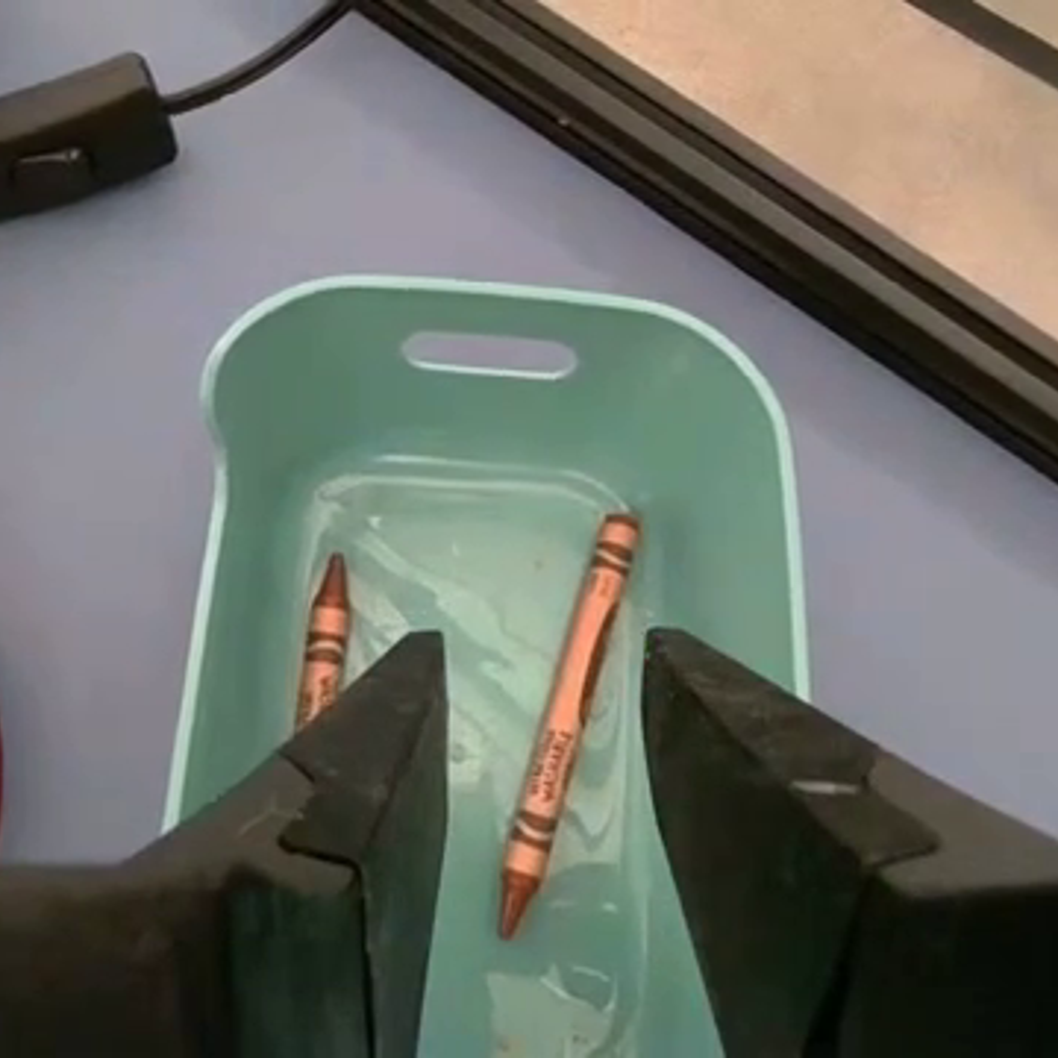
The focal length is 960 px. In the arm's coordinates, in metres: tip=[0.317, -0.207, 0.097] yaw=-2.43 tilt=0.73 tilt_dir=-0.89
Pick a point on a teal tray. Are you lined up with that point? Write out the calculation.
Teal tray: at (501, 412)
Where the gripper would land, going straight down: (497, 789)
Offset right in the image ≈ 0.001 m
Offset up in the image ≈ 0.076 m
Image right, in the arm's axes = (cos(yaw), sin(yaw)) = (cos(-2.43), sin(-2.43)) = (-0.757, -0.653)
Image up, in the arm's axes = (-sin(yaw), cos(yaw)) = (0.653, -0.757)
Move = offset right · image right + offset up · image up = 0.001 · (-0.757, -0.653) + 0.076 · (0.653, -0.757) = (0.049, -0.058) m
Target = tip + move = (0.317, -0.207) + (0.049, -0.058) = (0.366, -0.265) m
Distance to move = √(0.049² + (-0.058)²) = 0.076 m
Lined up (within 0.02 m)? 0.076 ≥ 0.02, so no
